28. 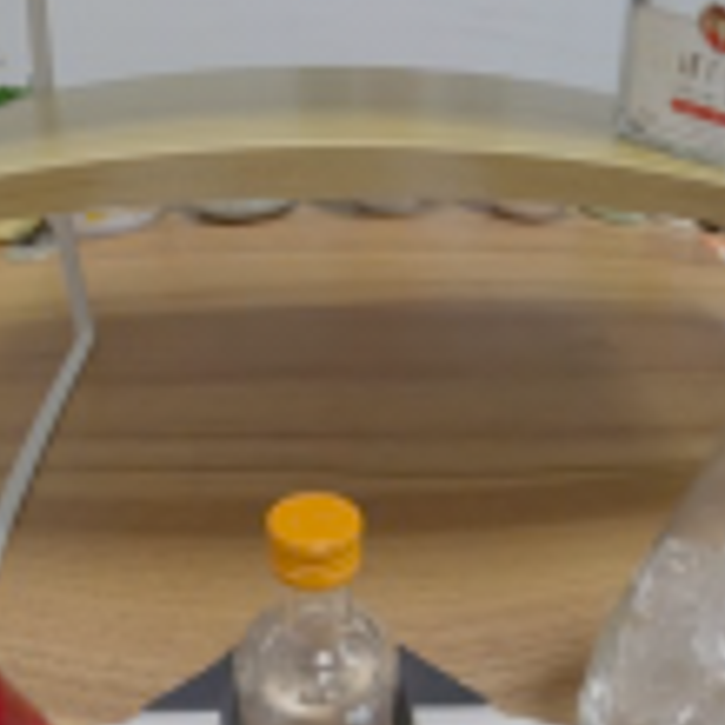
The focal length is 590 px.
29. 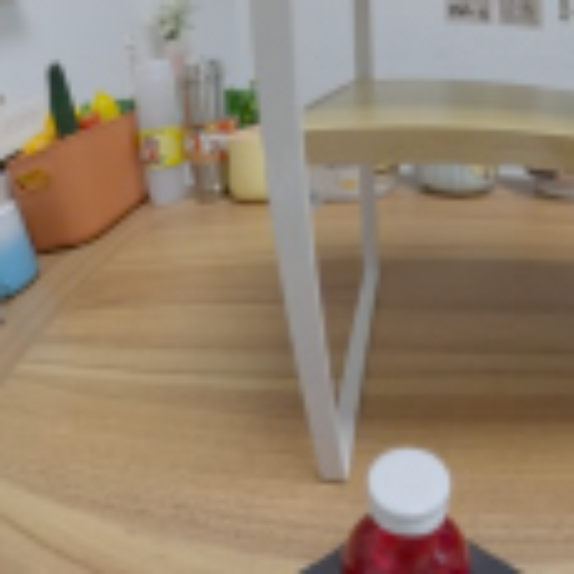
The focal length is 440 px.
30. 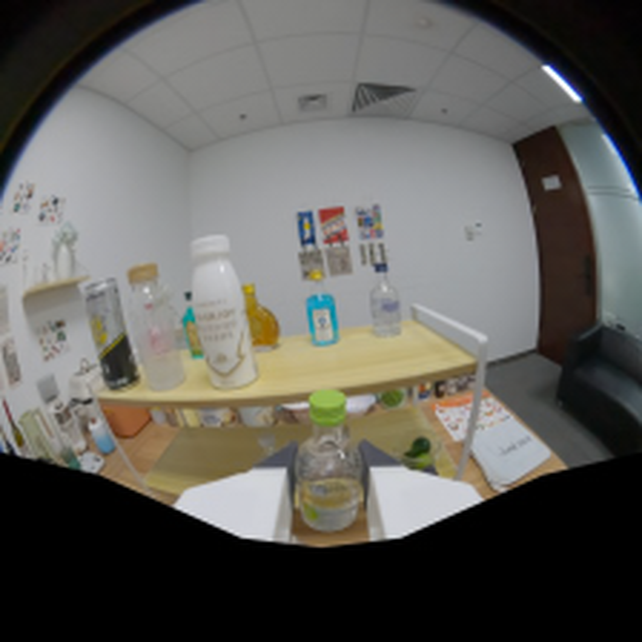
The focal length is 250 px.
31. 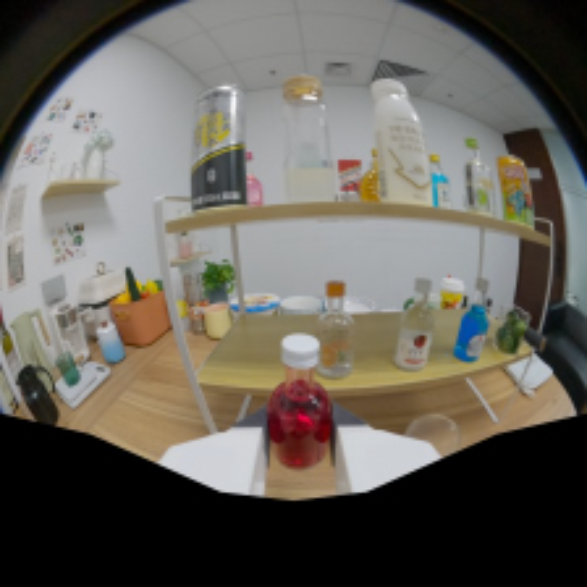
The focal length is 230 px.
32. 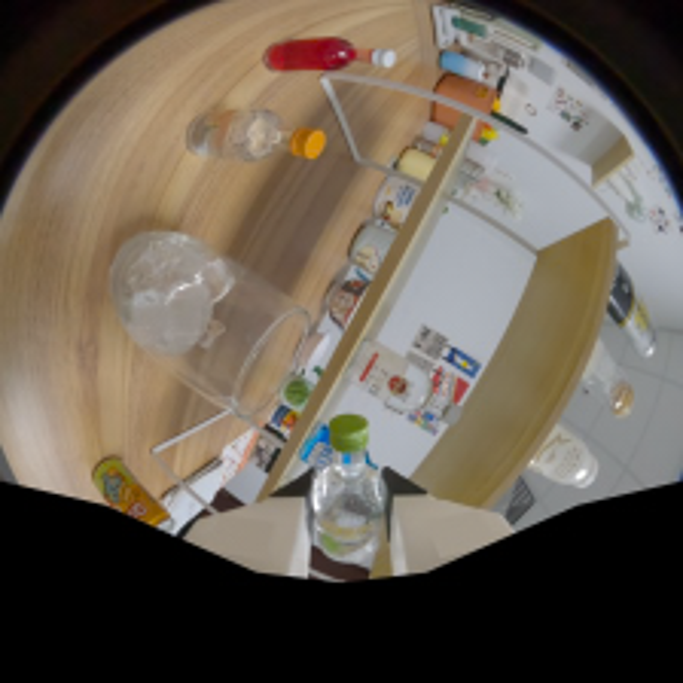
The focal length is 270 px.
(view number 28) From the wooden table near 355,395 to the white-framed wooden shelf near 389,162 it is 205mm.
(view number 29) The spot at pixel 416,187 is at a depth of 531mm.
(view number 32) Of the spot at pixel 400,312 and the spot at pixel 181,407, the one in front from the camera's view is the spot at pixel 181,407.
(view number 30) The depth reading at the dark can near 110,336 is 222mm.
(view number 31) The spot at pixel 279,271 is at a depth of 2027mm.
